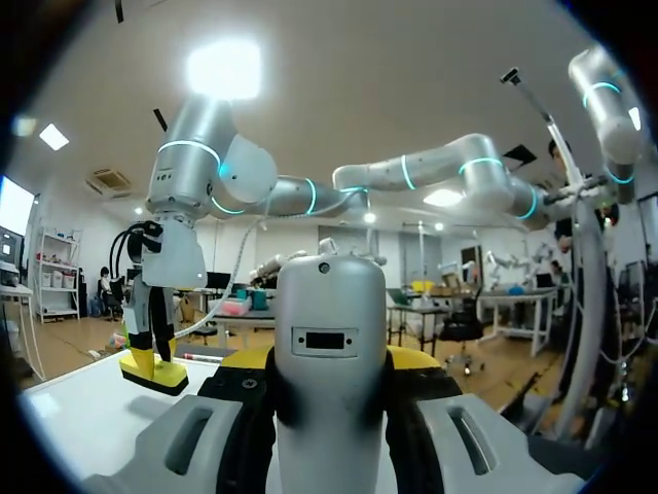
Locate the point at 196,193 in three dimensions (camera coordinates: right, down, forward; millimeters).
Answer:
(-168, -74, 221)

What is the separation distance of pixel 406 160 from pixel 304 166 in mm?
2682

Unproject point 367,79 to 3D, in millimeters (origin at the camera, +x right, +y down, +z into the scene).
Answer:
(293, -1531, 1439)

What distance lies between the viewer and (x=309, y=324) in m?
0.080

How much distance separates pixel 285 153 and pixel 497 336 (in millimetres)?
4188

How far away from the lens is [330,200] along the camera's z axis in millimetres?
538

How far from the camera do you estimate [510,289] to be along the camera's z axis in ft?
7.628

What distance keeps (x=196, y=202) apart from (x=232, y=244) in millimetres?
4614

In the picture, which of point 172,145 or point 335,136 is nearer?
point 172,145

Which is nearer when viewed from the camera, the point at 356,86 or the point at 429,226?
the point at 356,86

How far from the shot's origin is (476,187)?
40.4 centimetres

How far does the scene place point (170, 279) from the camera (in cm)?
19.3

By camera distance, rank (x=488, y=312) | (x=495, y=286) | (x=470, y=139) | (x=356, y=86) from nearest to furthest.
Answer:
(x=470, y=139) < (x=356, y=86) < (x=495, y=286) < (x=488, y=312)

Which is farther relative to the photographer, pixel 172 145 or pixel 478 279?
pixel 478 279

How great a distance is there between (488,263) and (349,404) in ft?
12.415

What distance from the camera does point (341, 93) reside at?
1.620 meters

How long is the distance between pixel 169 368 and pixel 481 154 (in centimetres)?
71.4

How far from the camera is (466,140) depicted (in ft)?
1.341

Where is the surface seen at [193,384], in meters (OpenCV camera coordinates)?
(-0.248, 0.230, 0.275)

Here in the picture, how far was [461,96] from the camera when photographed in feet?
4.663

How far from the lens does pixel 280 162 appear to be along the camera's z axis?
2780 mm

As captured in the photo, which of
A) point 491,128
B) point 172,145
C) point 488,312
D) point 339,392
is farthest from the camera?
point 488,312

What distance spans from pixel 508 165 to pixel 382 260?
8.739ft
